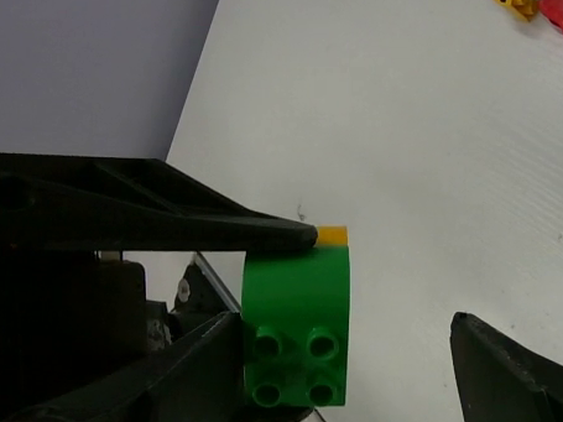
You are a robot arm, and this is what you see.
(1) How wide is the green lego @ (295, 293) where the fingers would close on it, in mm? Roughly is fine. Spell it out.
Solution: Thirty millimetres
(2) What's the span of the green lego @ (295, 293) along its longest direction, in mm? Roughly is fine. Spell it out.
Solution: Forty-six millimetres
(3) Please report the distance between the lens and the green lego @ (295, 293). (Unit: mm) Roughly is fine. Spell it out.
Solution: One hundred forty-two millimetres
